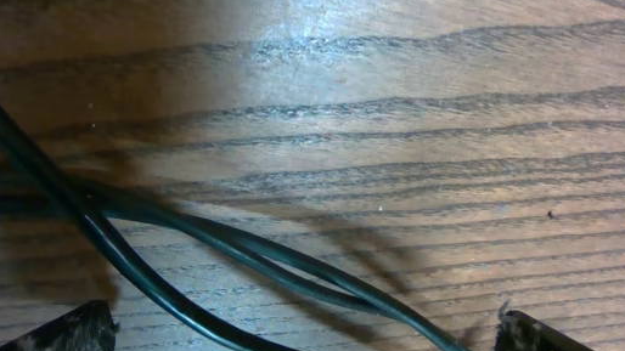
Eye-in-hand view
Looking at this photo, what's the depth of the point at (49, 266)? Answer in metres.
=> 0.093
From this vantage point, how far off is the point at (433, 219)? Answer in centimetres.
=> 11.9
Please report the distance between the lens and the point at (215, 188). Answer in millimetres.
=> 98
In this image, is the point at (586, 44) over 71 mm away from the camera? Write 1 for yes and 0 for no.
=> 1
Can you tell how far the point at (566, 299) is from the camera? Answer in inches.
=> 5.8
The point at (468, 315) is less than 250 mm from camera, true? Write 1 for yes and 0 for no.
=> 1
